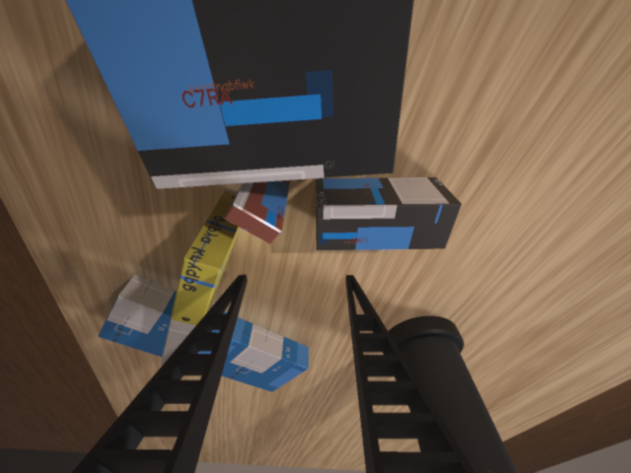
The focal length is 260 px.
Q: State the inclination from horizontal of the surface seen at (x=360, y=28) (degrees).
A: 0°.
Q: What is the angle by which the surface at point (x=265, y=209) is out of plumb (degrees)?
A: 0°.
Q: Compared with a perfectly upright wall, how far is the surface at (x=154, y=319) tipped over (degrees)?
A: 90°.
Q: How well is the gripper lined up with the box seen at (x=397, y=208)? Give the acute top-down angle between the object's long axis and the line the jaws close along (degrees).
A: 0°.
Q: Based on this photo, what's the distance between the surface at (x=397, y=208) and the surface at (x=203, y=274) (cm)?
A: 12.0 cm.
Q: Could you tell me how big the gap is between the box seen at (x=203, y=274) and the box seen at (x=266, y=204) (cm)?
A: 2.2 cm.
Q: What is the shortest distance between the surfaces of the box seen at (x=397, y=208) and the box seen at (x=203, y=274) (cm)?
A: 5.2 cm.
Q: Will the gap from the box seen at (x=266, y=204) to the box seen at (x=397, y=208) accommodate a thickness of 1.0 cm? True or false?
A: True.
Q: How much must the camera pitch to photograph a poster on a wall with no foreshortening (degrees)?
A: 53°.
